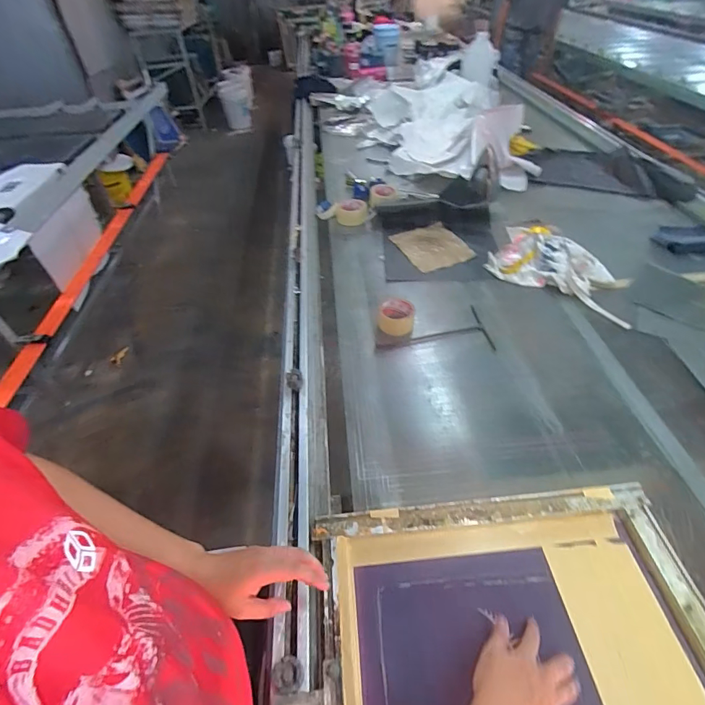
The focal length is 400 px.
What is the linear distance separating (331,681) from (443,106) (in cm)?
205.3

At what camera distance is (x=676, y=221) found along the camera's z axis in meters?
1.216

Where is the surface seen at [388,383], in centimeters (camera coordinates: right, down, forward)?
(7.9, 6.7, 86.3)

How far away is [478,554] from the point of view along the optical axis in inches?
24.59

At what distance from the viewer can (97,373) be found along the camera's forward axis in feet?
5.902

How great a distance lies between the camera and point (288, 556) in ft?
1.647

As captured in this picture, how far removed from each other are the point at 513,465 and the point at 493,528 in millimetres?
139

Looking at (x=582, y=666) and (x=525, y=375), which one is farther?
(x=525, y=375)

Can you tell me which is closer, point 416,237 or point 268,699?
point 268,699

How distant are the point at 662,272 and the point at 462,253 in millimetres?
525

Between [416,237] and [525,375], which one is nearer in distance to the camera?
[525,375]

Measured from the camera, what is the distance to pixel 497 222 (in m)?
1.309

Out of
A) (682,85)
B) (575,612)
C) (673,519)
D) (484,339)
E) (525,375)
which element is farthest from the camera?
(682,85)

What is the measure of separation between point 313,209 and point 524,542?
46.51 inches

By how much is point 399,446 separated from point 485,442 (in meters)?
0.165

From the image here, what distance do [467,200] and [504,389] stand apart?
0.673 m

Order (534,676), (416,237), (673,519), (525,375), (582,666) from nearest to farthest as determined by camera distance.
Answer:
(534,676) < (582,666) < (673,519) < (525,375) < (416,237)

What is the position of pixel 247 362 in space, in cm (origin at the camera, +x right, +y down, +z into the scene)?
(-50.1, 4.6, 189.1)

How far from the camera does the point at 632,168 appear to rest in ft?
4.664

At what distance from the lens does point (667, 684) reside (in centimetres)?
51.7

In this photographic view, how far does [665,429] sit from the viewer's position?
778 mm

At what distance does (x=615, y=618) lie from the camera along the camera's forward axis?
1.873ft

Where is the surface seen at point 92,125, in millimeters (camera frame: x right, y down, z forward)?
(-1368, -1193, 2084)
